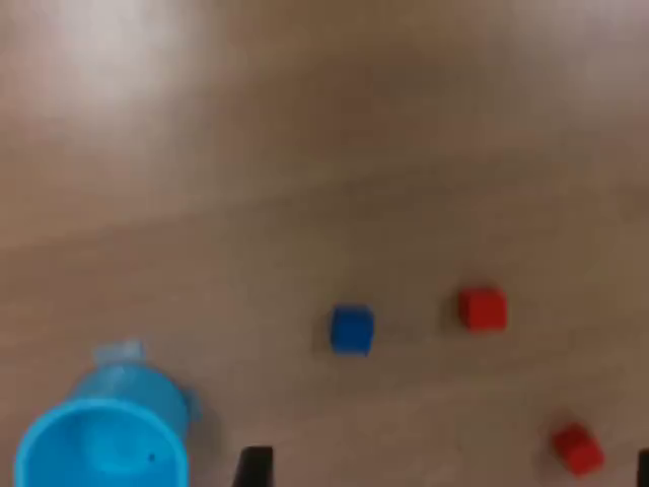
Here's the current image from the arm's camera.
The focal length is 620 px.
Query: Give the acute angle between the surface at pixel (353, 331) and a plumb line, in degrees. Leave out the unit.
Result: 73
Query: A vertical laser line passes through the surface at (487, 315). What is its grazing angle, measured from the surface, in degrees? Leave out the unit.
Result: 88
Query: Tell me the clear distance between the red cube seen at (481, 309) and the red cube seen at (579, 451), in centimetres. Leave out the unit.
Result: 11
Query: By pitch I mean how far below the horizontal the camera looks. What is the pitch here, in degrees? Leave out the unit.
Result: 77
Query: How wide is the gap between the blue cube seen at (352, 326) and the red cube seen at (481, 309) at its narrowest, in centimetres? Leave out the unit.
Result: 6
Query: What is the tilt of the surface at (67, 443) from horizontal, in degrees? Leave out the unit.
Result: 76
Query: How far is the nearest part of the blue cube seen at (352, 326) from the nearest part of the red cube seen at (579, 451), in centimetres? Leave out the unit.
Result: 17
